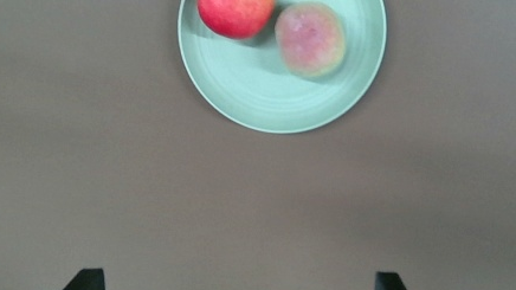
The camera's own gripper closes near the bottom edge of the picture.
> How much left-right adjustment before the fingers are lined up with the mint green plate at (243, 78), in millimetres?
21 mm to the left
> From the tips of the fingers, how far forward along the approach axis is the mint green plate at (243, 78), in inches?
~14.7 in
